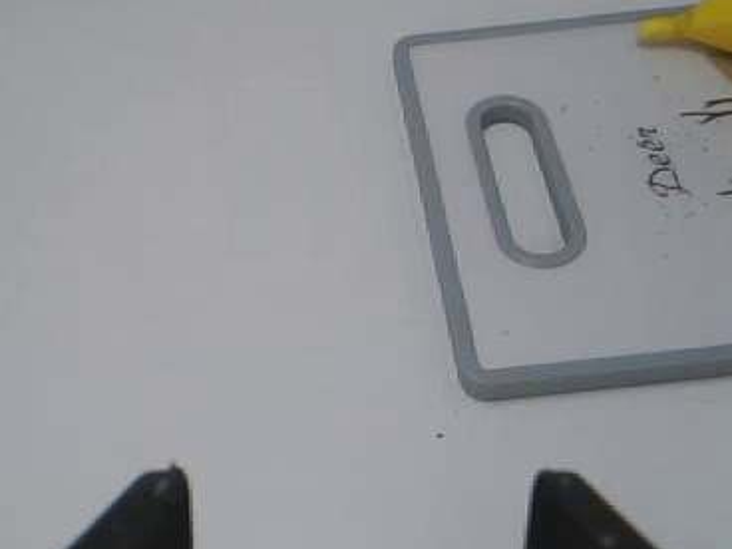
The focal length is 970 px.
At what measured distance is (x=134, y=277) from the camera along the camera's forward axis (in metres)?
0.444

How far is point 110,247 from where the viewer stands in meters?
0.456

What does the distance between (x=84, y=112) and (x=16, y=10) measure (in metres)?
0.109

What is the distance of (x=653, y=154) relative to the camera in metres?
0.473

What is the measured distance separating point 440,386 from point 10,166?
25.2cm

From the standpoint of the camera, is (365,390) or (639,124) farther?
(639,124)

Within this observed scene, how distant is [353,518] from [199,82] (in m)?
0.271

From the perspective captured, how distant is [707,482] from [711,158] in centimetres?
16.9

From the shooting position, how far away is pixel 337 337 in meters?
0.418

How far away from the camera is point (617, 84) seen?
0.505 meters

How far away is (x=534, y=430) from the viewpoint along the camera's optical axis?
38.8 cm

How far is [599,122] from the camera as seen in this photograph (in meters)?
0.488

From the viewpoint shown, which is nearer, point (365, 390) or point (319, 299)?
point (365, 390)

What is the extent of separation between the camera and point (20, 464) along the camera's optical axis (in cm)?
38.4

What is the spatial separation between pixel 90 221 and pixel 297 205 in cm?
10.0

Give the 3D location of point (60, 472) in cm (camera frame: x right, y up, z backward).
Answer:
(-12.0, -7.8, -38.1)

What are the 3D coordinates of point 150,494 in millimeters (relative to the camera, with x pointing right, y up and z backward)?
(-24, -24, -108)

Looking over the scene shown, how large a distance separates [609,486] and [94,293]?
23.6 centimetres

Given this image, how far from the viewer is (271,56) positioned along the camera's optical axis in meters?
0.542

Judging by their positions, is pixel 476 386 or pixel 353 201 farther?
pixel 353 201

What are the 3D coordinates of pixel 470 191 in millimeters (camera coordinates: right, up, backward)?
(49, 39, -462)

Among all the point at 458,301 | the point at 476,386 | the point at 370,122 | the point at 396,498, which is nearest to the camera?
the point at 396,498

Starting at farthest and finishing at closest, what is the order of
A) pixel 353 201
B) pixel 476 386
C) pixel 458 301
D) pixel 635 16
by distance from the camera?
pixel 635 16
pixel 353 201
pixel 458 301
pixel 476 386
